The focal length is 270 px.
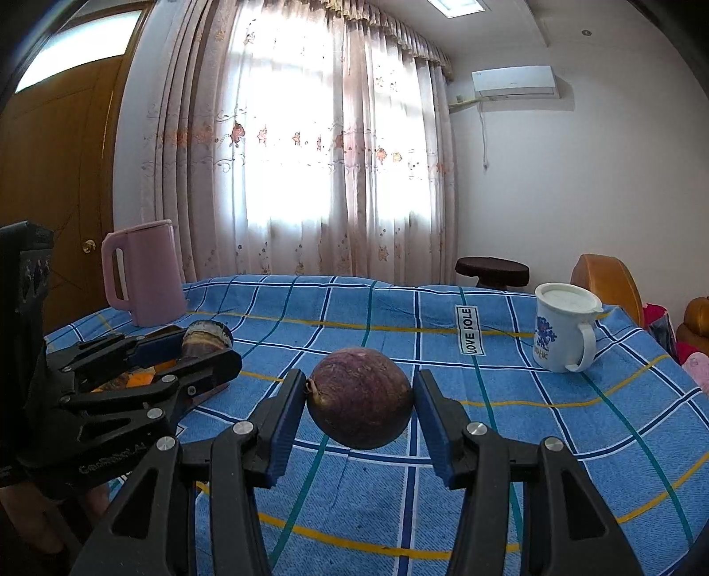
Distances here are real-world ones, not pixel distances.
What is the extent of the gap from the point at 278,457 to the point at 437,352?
310mm

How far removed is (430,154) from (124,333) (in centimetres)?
230.6

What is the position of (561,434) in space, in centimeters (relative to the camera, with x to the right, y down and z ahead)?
(19.2, 12.2, 18.0)

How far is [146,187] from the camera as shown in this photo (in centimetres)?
75.4

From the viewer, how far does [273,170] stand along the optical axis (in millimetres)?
1174

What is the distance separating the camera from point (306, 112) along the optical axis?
1.18m

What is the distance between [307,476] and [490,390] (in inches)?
8.17

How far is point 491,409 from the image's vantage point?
0.23m

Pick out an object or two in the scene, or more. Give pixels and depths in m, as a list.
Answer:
- round purple passion fruit [361, 398]: 0.101 m

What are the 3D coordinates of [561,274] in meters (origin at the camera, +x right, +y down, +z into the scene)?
(1.726, -0.263, 1.821)

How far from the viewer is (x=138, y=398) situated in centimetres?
8.5

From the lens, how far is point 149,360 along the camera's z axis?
0.14m

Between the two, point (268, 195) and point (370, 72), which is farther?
point (370, 72)

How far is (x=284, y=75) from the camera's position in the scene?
40.67 inches

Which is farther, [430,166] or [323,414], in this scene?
[430,166]

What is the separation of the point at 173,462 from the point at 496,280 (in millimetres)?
2063

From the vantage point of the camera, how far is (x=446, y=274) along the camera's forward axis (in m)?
2.38

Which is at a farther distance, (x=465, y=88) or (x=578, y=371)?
(x=465, y=88)
